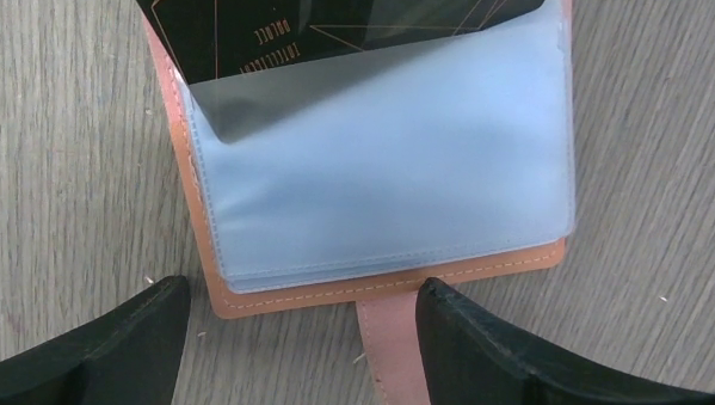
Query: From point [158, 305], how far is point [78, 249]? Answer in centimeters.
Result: 4.0 cm
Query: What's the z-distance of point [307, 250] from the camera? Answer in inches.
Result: 5.5 in
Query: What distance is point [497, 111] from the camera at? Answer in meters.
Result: 0.136 m
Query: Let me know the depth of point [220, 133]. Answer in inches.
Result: 4.9 in
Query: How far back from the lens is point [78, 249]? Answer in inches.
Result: 5.4 in
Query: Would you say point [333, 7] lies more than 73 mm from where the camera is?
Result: yes
